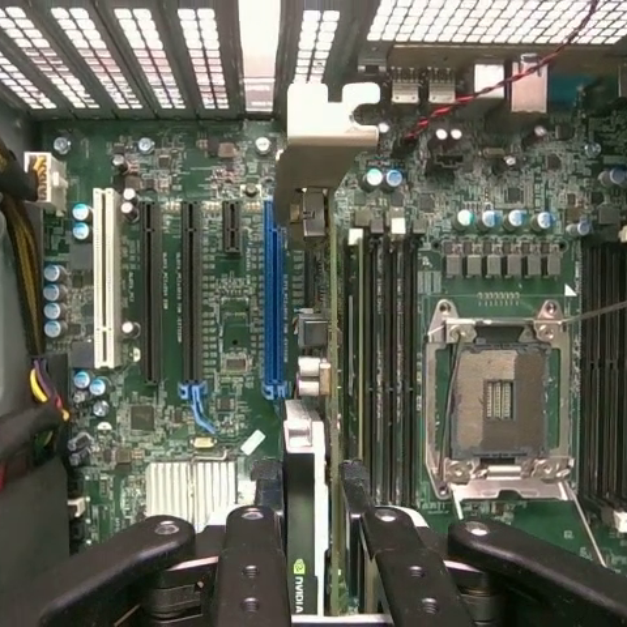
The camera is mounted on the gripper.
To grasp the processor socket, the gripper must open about 8 cm.
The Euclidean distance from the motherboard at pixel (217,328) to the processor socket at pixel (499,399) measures 15 cm.
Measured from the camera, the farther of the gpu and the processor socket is the processor socket.
